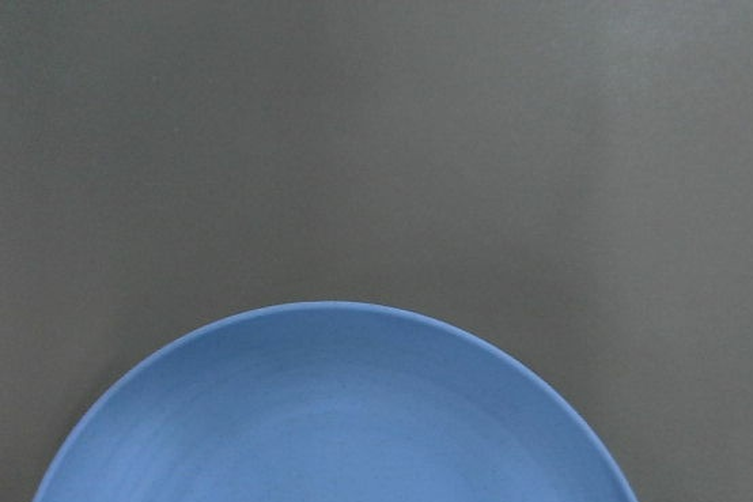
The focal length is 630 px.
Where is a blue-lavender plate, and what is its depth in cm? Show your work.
Pixel: (340, 478)
Endpoints: (45, 477), (623, 477)
Apparent size = 623 - 45 = 578 px
Actual size ≈ 19.8 cm
Depth = focal length · actual size / apparent size = 630 · 19.8 / 578 = 21.6 cm
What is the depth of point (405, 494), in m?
0.236
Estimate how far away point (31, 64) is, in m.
0.260
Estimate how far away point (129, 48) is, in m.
0.257
